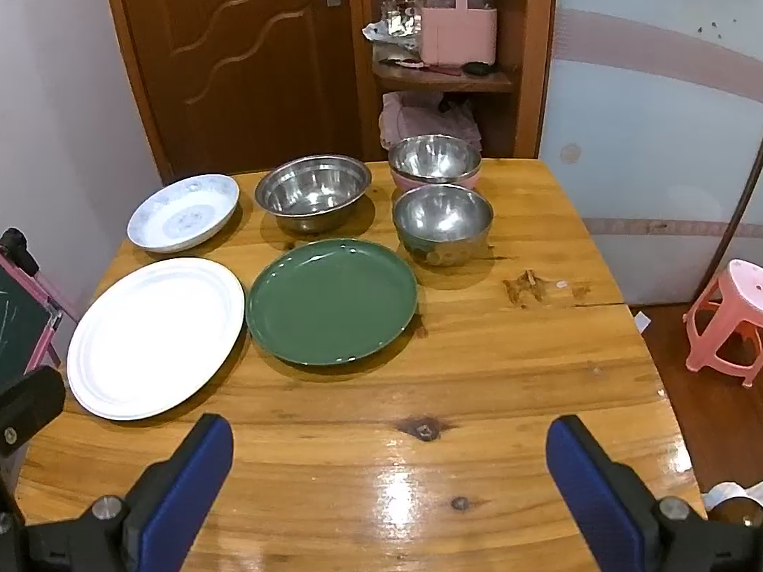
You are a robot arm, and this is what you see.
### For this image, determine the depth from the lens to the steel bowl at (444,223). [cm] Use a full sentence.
The range from the camera to the steel bowl at (444,223) is 48.4 centimeters.

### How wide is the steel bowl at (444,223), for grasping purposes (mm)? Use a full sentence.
The real-world width of the steel bowl at (444,223) is close to 105 millimeters.

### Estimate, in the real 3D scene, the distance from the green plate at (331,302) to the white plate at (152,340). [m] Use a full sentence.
The distance of the green plate at (331,302) from the white plate at (152,340) is about 0.209 meters.

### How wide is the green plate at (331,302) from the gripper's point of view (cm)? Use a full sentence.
The green plate at (331,302) is roughly 17.6 centimeters across.

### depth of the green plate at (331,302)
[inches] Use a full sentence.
The range from the camera to the green plate at (331,302) is 17.4 inches.

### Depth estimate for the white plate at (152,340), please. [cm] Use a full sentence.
The white plate at (152,340) has a depth from the camera of 42.4 centimeters.

